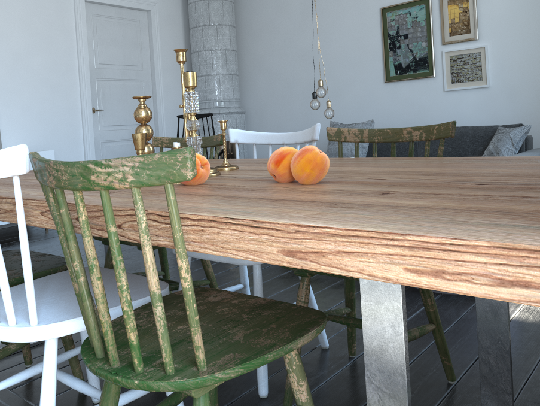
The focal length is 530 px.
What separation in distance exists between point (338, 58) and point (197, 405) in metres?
5.47

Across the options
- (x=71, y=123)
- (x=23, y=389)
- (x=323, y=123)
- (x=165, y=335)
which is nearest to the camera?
(x=165, y=335)

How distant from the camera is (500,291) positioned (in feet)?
1.85

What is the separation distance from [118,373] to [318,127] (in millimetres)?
1205

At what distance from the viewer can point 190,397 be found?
176 cm

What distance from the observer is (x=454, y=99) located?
17.2 ft

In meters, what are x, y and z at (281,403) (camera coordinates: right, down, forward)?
(0.03, 0.60, 1.70)

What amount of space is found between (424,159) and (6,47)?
4.81m

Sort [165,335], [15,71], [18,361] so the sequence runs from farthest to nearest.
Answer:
[15,71]
[18,361]
[165,335]

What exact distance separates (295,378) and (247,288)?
3.47ft

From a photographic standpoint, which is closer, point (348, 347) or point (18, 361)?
point (348, 347)

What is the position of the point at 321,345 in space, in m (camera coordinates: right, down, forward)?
(0.19, 0.52, 2.06)

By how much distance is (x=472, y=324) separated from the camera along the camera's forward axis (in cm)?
220

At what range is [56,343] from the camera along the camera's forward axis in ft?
4.09

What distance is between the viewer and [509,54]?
4.83 m

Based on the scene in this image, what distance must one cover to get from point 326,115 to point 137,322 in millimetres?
2787

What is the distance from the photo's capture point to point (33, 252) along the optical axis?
1.92 m

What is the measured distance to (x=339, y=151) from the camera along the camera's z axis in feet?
6.15

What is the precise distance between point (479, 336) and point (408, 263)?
98cm

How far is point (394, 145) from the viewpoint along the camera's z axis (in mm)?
1798

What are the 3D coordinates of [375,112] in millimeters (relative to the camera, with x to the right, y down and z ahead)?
(1175, -1003, 5785)

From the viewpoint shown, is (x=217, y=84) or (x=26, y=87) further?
(x=217, y=84)

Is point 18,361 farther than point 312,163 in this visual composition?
Yes
